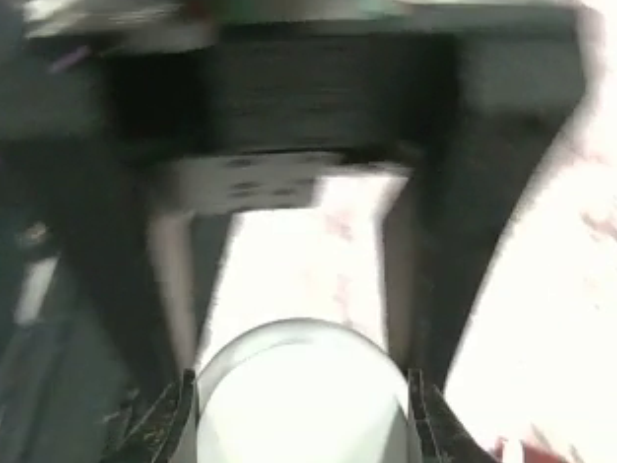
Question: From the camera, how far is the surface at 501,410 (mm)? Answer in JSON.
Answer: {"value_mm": 393}

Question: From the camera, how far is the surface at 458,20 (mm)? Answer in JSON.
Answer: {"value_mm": 121}

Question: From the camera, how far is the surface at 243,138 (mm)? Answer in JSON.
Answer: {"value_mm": 156}

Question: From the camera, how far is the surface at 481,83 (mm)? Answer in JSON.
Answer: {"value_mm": 121}

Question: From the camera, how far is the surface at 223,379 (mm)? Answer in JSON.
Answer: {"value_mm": 136}

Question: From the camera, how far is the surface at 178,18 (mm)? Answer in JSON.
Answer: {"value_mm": 124}

